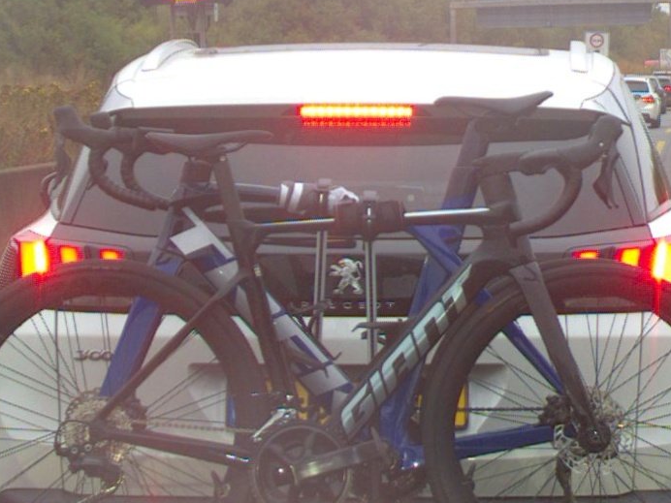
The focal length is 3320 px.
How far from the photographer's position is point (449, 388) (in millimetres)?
7077

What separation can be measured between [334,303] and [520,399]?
535 millimetres

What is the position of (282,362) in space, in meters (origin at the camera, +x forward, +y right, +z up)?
(7.02, -0.11, -0.23)

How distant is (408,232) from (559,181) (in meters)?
1.25

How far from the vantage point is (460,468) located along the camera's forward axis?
21.1 ft

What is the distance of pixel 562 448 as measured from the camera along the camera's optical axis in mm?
6937

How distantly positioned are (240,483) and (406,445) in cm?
36

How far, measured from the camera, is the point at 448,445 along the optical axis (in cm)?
644

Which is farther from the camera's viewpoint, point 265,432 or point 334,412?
point 334,412

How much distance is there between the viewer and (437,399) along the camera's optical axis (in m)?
6.78

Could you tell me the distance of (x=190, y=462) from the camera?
7.10 metres

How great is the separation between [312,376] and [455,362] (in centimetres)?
33

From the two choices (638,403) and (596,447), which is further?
(638,403)

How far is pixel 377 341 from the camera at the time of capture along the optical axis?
7.05 meters

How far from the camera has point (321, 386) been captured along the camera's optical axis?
668cm

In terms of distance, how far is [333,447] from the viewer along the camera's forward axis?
700 cm

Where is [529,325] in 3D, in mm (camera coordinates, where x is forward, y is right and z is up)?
(6480, 379, -143)

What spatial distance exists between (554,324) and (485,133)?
101 cm

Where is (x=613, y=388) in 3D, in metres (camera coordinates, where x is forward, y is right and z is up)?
(7.14, 0.60, -0.29)

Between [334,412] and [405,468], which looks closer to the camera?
[405,468]

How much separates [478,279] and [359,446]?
413 millimetres
